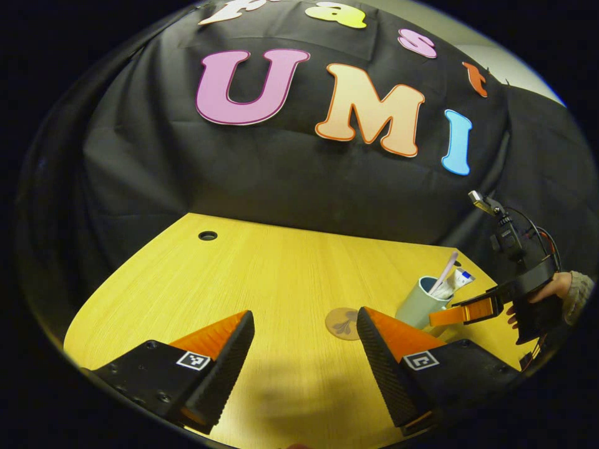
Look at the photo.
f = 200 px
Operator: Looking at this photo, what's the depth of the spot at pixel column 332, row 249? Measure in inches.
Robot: 21.4
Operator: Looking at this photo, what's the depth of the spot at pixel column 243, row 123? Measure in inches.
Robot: 17.9
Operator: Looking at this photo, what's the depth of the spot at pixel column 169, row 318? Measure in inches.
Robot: 9.0
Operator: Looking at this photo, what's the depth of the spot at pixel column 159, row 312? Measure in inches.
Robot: 9.1
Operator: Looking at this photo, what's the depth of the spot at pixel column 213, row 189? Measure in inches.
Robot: 21.4
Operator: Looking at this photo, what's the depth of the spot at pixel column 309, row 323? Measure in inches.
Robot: 11.2
